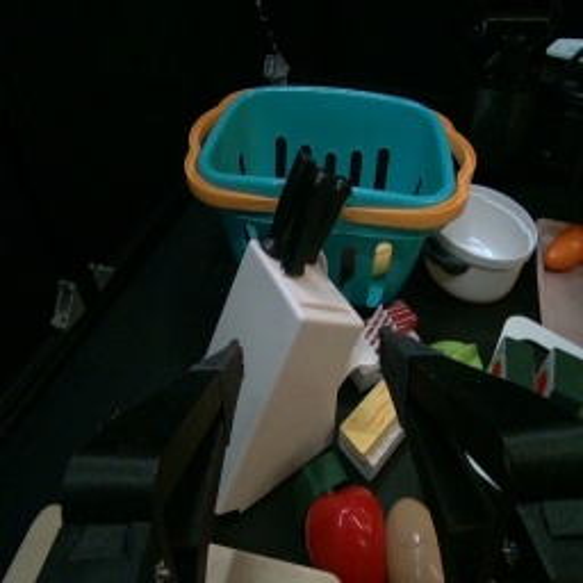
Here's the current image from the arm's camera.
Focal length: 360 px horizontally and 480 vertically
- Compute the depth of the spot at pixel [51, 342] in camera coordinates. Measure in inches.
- 11.5 inches
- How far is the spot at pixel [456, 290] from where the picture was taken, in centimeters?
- 32.1 centimeters
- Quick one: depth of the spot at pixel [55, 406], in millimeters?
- 275 millimeters
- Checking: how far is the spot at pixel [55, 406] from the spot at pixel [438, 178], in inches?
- 12.7 inches
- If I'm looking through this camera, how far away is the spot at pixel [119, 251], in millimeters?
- 350 millimeters
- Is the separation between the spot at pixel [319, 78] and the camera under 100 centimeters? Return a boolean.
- true
